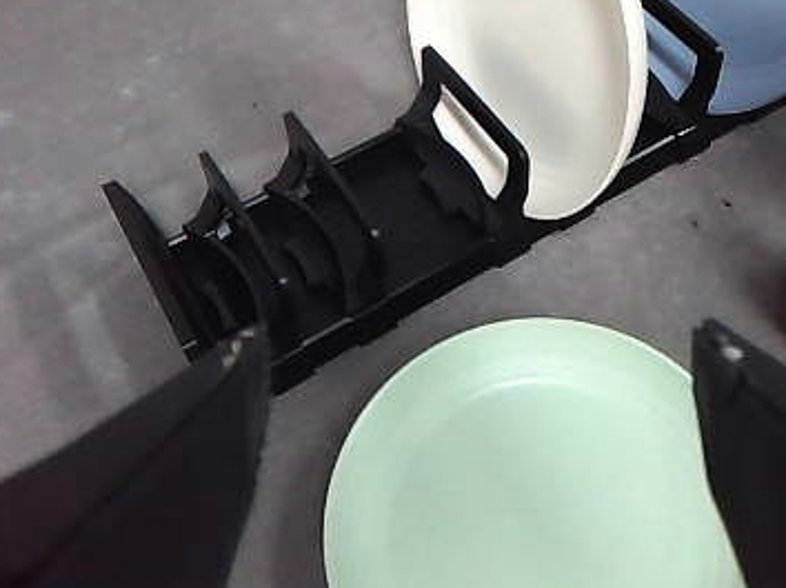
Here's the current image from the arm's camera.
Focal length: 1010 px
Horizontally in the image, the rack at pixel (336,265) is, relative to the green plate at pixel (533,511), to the left.
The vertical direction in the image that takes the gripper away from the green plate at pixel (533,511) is up.
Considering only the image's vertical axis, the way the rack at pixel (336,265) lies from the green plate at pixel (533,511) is up.
